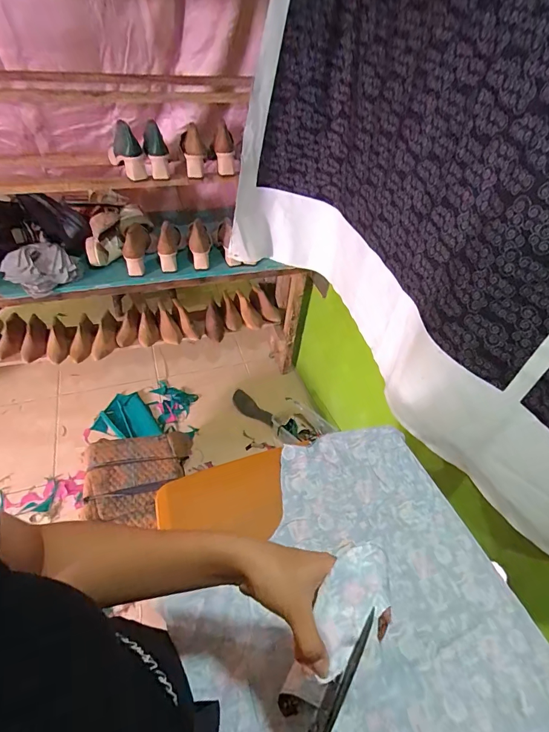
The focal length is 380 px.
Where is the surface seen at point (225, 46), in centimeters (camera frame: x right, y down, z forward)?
(-16.1, -104.4, 125.3)

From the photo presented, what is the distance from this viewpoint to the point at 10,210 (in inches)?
48.10

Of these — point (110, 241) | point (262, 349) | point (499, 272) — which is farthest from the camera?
point (262, 349)

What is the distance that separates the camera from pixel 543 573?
754 millimetres

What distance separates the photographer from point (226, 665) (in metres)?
0.477

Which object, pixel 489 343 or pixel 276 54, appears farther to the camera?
pixel 276 54

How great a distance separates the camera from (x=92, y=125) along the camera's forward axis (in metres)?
1.248

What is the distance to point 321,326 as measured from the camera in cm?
156.6

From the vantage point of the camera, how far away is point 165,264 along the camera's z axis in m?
1.203

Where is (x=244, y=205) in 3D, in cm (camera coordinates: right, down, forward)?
(-10.0, -53.4, 127.5)

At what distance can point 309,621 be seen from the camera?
305 mm

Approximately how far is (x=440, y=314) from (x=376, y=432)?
0.840 feet

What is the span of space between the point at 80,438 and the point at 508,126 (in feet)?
5.239

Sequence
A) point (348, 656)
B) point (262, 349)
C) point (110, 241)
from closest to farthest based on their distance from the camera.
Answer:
point (348, 656) → point (110, 241) → point (262, 349)

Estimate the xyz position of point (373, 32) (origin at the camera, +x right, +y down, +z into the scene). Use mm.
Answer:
(238, -797, 917)

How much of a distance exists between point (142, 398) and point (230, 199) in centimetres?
89.0

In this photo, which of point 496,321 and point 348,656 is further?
point 496,321

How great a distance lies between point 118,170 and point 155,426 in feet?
3.040

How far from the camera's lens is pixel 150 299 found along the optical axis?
207.9 cm

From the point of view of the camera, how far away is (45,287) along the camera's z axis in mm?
1113

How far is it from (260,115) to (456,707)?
4.185 feet

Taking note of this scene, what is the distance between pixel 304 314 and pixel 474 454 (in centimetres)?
89.7

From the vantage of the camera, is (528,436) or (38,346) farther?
(38,346)
